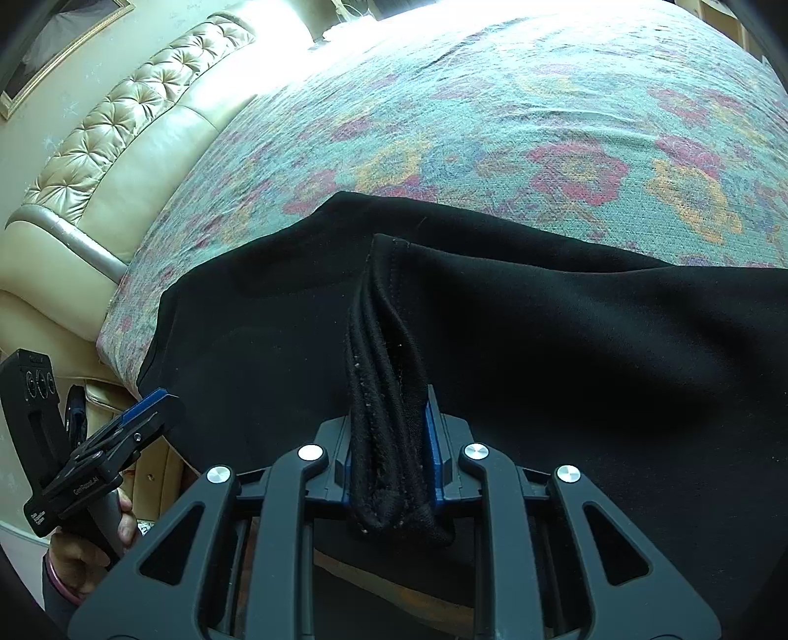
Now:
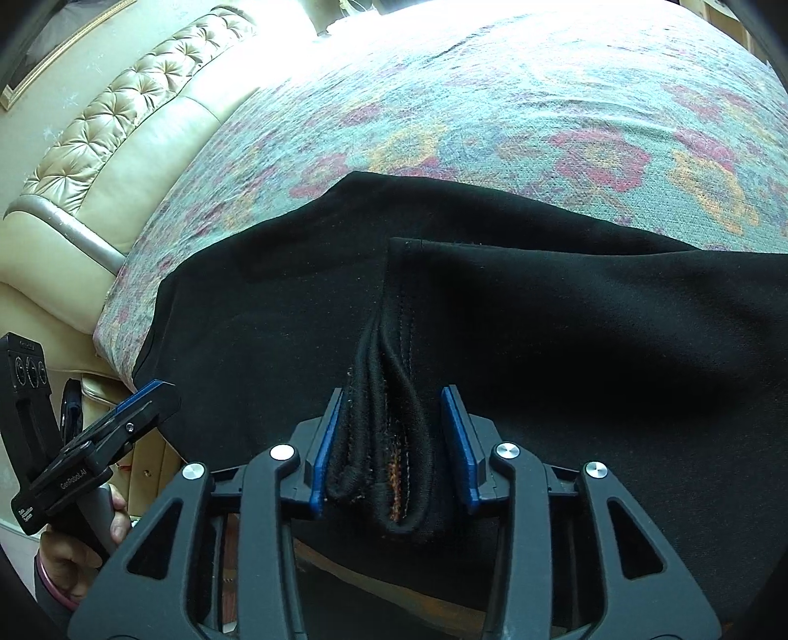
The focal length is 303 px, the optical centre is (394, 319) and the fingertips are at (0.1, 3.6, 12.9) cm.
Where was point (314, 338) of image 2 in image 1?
[303, 352]
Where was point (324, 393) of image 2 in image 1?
[314, 402]
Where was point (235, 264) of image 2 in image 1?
[232, 280]
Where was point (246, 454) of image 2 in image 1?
[248, 458]
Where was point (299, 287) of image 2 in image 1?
[290, 304]
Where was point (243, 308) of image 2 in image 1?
[240, 323]
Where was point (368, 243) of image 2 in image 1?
[352, 263]
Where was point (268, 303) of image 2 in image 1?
[262, 318]
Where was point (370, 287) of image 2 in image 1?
[352, 303]
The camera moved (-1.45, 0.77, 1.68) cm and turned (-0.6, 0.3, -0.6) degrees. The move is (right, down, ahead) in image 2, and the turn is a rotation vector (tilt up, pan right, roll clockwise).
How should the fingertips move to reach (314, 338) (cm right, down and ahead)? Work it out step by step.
In image 1: (303, 352)
Lens distortion: too large to triangulate
Depth ~ 17.6 cm
Right of the camera = (x - centre x) * depth / focal length = (314 - 394) * 17.6 / 303 = -4.6 cm
Down from the camera = (y - centre y) * depth / focal length = (338 - 319) * 17.6 / 303 = 1.1 cm
From the fingertips = (right, down, depth) - fingertips = (-4.6, 1.1, 17.6) - (0.1, 3.6, 12.9) = (-4.7, -2.5, 4.7) cm
Between the fingers? no
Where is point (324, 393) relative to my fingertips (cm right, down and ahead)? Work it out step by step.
In image 1: (314, 402)
Lens distortion: too large to triangulate
Depth ~ 15.7 cm
Right of the camera ~ -3.8 cm
Down from the camera ~ 4.0 cm
From the fingertips = (right, down, depth) - fingertips = (-3.8, 4.0, 15.7) - (0.1, 3.6, 12.9) = (-3.9, 0.4, 2.8) cm
Between the fingers? no
